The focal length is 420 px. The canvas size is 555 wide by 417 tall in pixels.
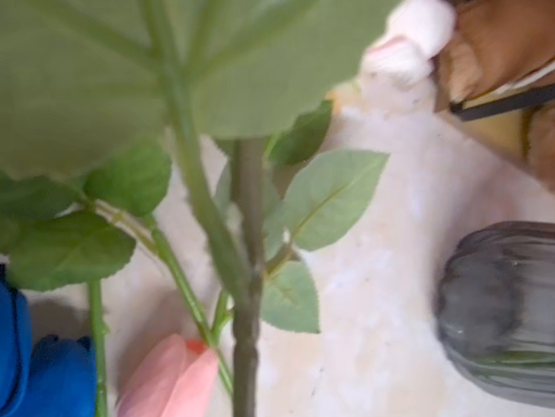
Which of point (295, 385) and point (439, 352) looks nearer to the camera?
point (295, 385)

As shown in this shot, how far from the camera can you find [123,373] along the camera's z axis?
6.71 inches

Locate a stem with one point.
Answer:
(246,323)

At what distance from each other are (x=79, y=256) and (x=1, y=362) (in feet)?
0.12

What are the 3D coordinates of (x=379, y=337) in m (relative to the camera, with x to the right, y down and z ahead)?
(0.059, 0.072, 0.252)

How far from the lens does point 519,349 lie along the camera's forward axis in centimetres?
23.6

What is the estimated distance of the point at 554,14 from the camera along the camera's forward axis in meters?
0.25

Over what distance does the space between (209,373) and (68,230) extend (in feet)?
0.24

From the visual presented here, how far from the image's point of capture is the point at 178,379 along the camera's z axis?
0.15 m

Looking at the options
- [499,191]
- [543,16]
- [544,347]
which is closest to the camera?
[544,347]

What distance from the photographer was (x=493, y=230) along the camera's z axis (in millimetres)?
273

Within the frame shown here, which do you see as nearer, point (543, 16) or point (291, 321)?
point (291, 321)

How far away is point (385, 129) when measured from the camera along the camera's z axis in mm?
264

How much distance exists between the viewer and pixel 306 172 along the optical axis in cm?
20.6

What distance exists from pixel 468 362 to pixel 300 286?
13.4cm

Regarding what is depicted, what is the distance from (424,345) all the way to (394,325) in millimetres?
30

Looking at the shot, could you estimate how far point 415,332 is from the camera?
0.27 meters

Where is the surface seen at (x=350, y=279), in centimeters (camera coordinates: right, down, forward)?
(4.0, 3.8, 24.3)
